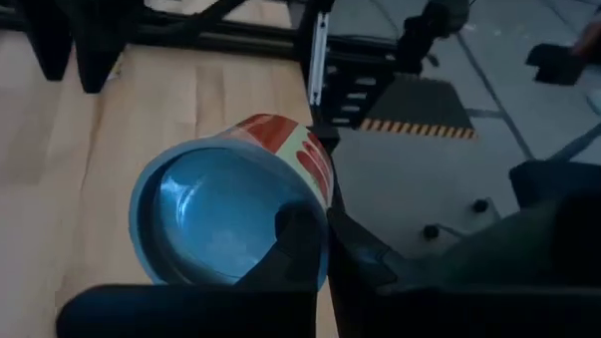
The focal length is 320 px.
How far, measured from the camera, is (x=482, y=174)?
6.479ft

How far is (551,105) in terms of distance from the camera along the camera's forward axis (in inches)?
104.36

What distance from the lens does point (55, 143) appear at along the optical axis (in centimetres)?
41.8

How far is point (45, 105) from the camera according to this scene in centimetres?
44.2

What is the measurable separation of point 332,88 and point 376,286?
2.224 feet

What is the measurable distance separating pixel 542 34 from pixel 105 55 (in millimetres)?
4295

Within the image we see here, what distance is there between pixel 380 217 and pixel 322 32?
3.874ft

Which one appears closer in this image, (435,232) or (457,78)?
(435,232)

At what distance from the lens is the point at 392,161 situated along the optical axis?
1.812 meters

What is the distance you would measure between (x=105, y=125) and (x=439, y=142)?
6.347 ft

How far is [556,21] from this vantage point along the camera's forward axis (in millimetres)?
3619

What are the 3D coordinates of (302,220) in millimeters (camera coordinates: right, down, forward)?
(1, 15, 93)

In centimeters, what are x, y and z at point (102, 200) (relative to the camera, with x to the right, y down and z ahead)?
(-24.8, 4.0, 39.8)

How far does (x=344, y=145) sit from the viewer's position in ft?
5.801

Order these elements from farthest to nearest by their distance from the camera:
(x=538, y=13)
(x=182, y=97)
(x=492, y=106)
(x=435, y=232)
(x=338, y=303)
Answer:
(x=538, y=13) → (x=492, y=106) → (x=435, y=232) → (x=182, y=97) → (x=338, y=303)

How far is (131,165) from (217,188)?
372mm

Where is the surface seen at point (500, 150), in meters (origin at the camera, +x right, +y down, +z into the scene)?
(1.334, -0.126, 2.152)

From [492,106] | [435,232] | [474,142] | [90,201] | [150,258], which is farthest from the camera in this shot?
[492,106]

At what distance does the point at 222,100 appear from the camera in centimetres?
53.8

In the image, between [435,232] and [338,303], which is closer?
[338,303]

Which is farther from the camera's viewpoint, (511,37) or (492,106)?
(511,37)

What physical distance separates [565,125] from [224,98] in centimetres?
300.6

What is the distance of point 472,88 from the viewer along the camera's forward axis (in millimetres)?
2461
